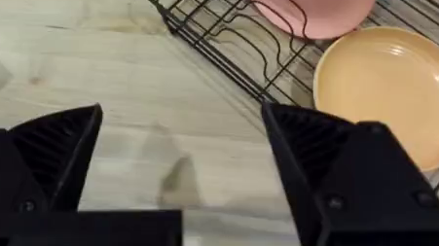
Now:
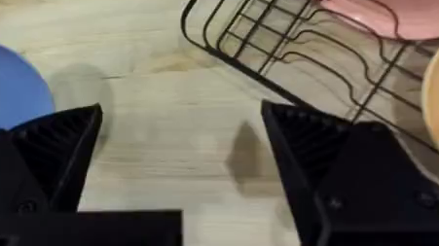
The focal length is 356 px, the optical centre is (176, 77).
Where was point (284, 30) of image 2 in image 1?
[222, 14]
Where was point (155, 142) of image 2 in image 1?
[90, 91]
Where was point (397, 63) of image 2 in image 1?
[300, 54]
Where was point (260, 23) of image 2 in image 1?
[203, 5]
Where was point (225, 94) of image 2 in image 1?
[162, 59]
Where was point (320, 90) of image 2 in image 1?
[241, 67]
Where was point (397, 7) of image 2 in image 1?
[307, 11]
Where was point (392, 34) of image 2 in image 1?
[300, 33]
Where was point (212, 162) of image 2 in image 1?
[141, 114]
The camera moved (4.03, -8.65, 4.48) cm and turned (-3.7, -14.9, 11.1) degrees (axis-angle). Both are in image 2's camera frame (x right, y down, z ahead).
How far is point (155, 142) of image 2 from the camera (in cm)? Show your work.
Same point in image 1: (90, 91)
Lens distortion: small
With the camera's turn undone = (90, 91) rotated by (3.7, 14.9, -11.1) degrees = (186, 75)
Shift in y = 75 - 142 = -67 px
Pixels from centre = 75 - 77 = -2 px
Depth = (focal length * move down - pixels from centre * move ahead) / shift = (356 * (-8.65) - (-2) * 4.48) / (-67) = (-3079.4 - (-8.96)) / (-67) = -3070.44 / (-67) = 45.8 cm
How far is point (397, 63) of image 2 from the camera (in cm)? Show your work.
Same point in image 1: (300, 54)
Lens distortion: small
With the camera's turn undone = (300, 54) rotated by (3.7, 14.9, -11.1) degrees = (408, -11)
Shift in y = -11 - 63 = -74 px
Pixels from centre = -11 - 77 = -88 px
Depth = (focal length * move down - pixels from centre * move ahead) / shift = (356 * (-8.65) - (-88) * 4.48) / (-74) = (-3079.4 - (-394.24)) / (-74) = -2685.16 / (-74) = 36.3 cm
